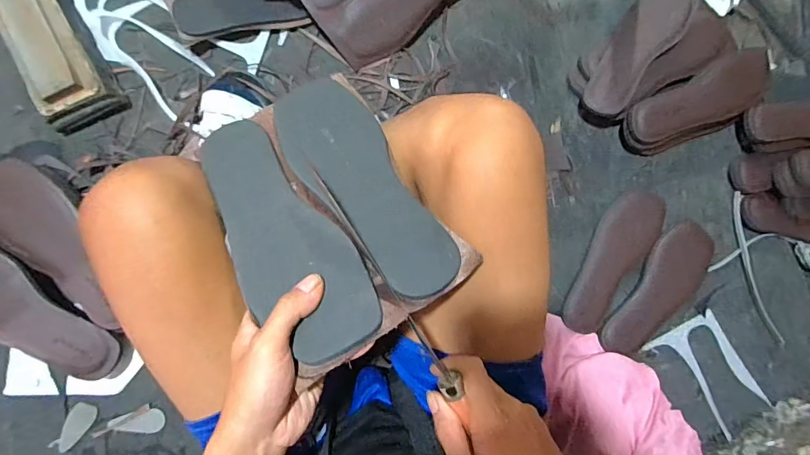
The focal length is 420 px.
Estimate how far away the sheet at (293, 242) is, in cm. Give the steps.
Edge pixels: (235, 121), (386, 334)
Physical span ≈ 21.9 cm
Span in pixels = √((386 − 235)² + (334 − 121)²) = 261 px
Depth = focal length × physical span ÷ span in pixels = 420 × 21.9 ÷ 261 = 35.2 cm
